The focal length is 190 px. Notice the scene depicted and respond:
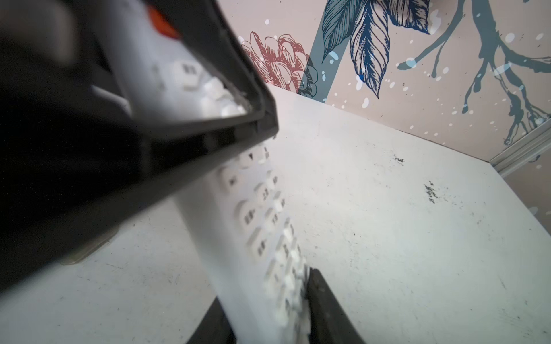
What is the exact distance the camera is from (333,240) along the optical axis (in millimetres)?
278

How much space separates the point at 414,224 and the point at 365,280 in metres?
0.160

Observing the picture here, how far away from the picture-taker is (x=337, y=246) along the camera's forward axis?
0.274 meters

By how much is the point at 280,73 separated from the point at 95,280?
55.4 cm

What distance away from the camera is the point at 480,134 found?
56.5cm

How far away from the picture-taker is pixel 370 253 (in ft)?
0.918

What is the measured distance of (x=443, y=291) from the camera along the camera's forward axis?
10.67 inches

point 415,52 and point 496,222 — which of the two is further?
point 415,52

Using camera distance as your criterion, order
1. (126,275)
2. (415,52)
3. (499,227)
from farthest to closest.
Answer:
(415,52) > (499,227) > (126,275)

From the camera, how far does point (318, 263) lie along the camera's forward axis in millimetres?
251

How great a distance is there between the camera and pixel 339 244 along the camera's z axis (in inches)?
10.91

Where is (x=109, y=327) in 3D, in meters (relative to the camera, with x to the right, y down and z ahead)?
(-0.144, 0.130, 0.168)

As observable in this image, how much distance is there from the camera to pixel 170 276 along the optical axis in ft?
0.665

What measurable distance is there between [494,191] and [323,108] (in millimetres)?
465

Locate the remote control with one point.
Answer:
(259, 214)

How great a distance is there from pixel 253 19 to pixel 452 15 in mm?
454

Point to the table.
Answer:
[387, 238]

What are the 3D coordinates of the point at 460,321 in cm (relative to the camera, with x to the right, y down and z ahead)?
(24.0, 18.5, 24.9)

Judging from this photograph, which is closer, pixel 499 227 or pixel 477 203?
pixel 499 227
